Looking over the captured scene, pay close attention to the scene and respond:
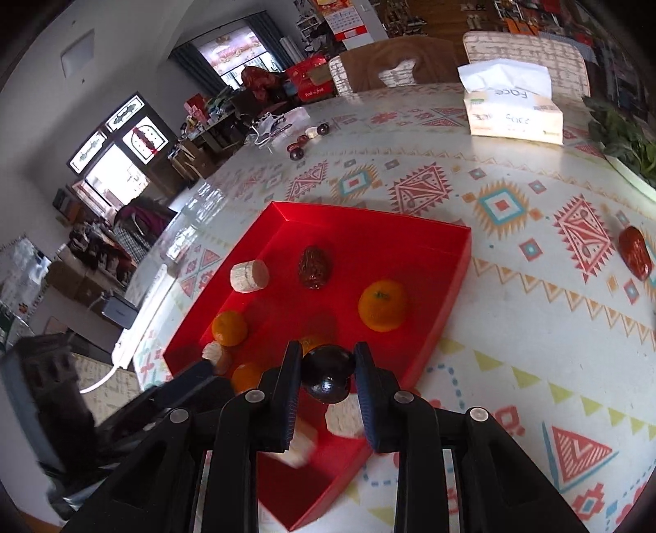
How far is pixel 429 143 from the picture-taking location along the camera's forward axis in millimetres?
286

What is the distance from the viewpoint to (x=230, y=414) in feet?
0.219

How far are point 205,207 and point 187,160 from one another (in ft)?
14.074

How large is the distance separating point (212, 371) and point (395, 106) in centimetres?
53.7

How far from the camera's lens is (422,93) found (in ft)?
1.318

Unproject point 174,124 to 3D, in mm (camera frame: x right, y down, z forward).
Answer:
(-2998, -3185, 3628)

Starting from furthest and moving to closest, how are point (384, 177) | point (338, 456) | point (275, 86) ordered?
point (275, 86) > point (384, 177) > point (338, 456)

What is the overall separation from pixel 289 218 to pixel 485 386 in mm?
279

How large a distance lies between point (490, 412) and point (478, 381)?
0.92 inches

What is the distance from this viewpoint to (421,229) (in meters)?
0.185

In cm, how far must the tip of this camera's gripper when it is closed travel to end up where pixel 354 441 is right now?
7.3

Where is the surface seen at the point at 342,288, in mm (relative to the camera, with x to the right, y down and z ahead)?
(16, 4, 219)

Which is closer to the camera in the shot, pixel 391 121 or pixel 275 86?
pixel 391 121

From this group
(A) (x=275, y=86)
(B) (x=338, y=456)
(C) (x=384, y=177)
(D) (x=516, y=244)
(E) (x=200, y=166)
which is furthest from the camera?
(E) (x=200, y=166)

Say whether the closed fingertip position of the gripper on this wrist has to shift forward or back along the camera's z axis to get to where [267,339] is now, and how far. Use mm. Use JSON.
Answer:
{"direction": "forward", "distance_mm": 96}

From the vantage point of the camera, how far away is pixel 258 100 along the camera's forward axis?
2.744 metres

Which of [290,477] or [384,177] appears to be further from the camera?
[384,177]

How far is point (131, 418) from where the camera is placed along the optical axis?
12.5 centimetres

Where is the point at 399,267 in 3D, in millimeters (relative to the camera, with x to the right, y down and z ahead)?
(62, -13, 203)

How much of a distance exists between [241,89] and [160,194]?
100.12 inches

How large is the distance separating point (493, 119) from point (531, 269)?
212mm

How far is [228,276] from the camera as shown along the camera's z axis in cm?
28.2

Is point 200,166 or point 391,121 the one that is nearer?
point 391,121

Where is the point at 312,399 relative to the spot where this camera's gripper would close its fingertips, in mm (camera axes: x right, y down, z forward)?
(-10, 51, 44)

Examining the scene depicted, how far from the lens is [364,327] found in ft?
0.618

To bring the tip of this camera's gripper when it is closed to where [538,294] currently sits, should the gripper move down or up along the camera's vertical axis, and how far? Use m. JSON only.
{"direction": "up", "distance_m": 0.028}

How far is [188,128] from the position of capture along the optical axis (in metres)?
3.437
